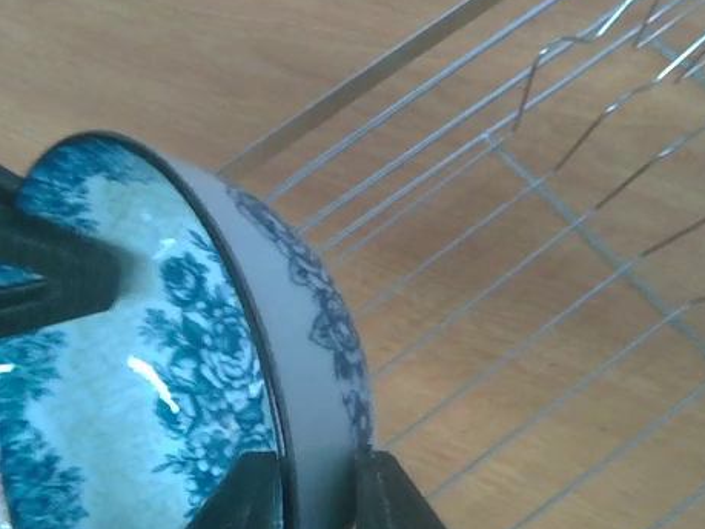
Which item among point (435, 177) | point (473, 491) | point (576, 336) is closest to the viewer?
point (473, 491)

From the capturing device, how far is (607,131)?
353 mm

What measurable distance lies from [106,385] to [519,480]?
205mm

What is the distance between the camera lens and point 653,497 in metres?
0.279

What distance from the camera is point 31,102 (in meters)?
0.424

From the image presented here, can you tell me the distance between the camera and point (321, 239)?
0.351m

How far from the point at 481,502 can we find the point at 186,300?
19.8 centimetres

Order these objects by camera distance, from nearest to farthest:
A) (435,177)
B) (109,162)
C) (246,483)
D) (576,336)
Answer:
(246,483)
(109,162)
(576,336)
(435,177)

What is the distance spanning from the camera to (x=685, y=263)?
1.043 ft

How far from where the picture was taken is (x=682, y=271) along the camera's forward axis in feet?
1.039

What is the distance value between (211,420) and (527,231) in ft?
0.754

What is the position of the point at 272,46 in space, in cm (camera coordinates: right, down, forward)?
(-5.5, -14.9, 41.1)

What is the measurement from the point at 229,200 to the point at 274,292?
0.020 meters

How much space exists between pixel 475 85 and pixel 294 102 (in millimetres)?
114

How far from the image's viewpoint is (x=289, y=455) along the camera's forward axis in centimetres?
8.3

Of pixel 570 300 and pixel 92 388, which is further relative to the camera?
pixel 570 300

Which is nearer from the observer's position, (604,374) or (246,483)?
(246,483)

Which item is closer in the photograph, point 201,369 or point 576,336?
point 201,369

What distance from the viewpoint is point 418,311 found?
1.071 feet

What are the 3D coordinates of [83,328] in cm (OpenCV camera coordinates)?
(-7.4, 1.8, 16.1)

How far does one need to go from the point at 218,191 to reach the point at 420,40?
1.082ft

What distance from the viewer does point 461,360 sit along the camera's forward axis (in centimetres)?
31.3

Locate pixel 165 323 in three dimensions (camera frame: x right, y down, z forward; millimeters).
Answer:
(-50, 16, 158)
